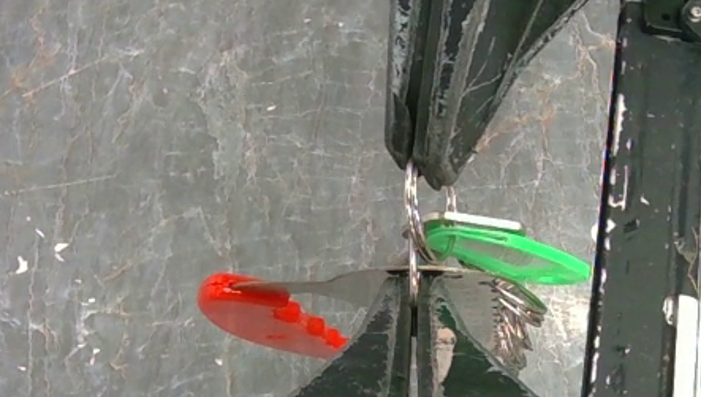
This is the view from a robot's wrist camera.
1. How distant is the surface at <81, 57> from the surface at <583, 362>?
About 391 mm apart.
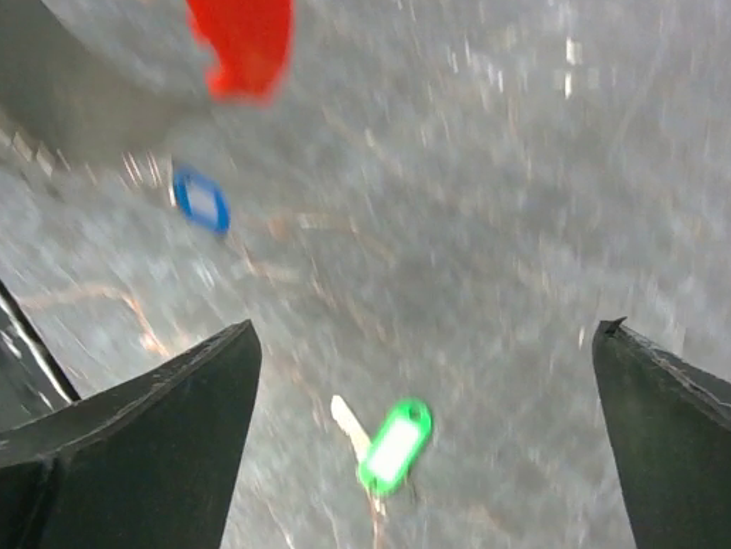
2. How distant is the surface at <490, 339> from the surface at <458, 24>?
About 205 mm apart.
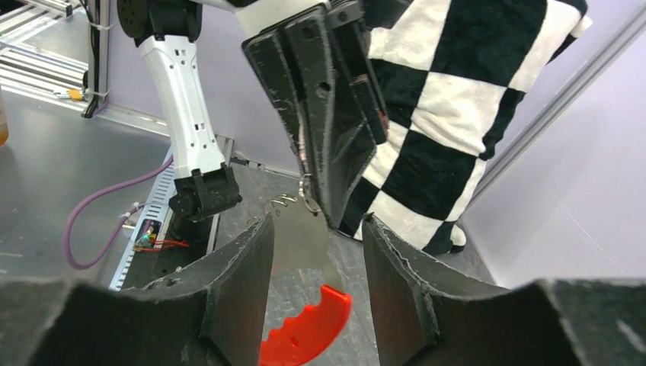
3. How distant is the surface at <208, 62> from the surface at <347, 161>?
About 588 mm apart.
